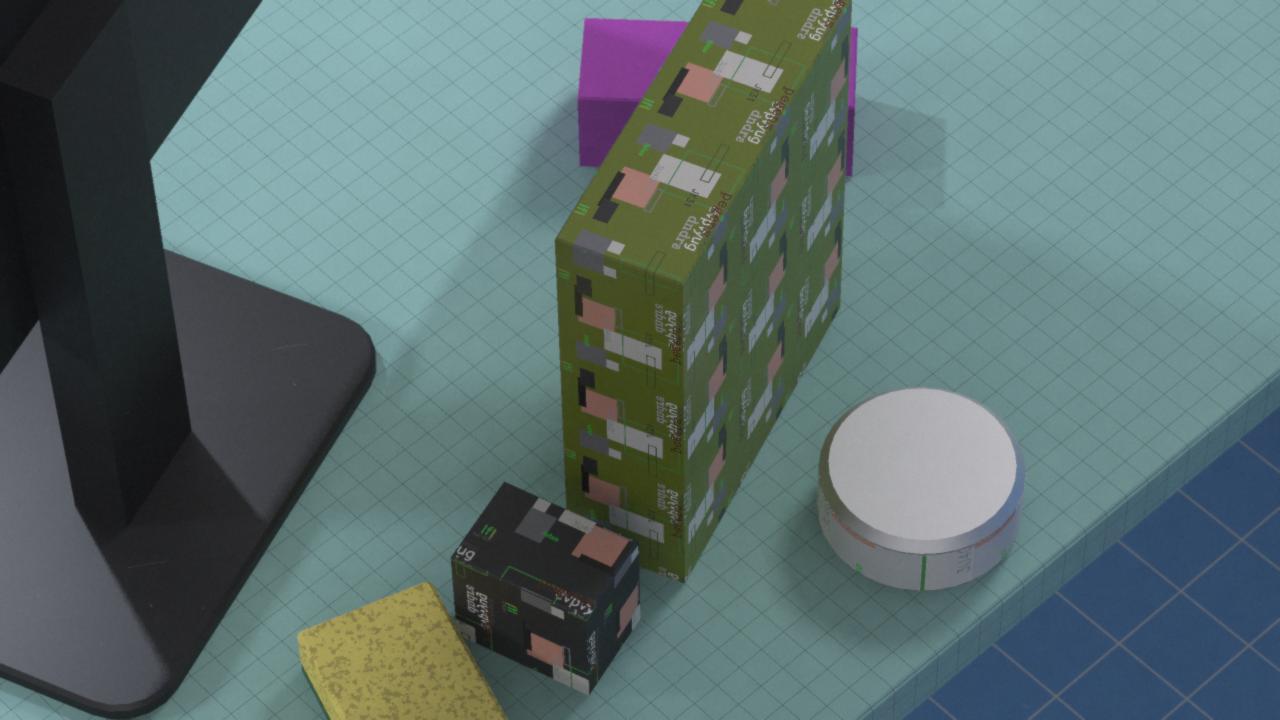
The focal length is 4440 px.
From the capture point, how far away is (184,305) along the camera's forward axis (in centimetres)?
190.9

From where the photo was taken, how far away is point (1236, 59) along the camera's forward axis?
2001 mm

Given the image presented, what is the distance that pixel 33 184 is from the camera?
5.487 feet

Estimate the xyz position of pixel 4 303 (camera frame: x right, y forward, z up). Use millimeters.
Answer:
(-245, 1713, 22)

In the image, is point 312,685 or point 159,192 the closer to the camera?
point 312,685

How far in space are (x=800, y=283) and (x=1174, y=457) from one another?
0.580 ft

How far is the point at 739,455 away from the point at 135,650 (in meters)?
0.261

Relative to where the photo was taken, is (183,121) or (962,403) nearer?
(962,403)

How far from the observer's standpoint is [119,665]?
1797 millimetres

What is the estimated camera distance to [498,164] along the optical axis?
1.968m

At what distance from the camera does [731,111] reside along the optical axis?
5.654 feet

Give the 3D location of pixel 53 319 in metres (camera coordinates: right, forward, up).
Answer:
(-0.230, 1.740, 0.016)

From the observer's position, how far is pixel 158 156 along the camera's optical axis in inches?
77.69

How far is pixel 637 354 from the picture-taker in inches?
67.70

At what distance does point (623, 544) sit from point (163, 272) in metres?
0.214

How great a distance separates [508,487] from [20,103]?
0.276 m
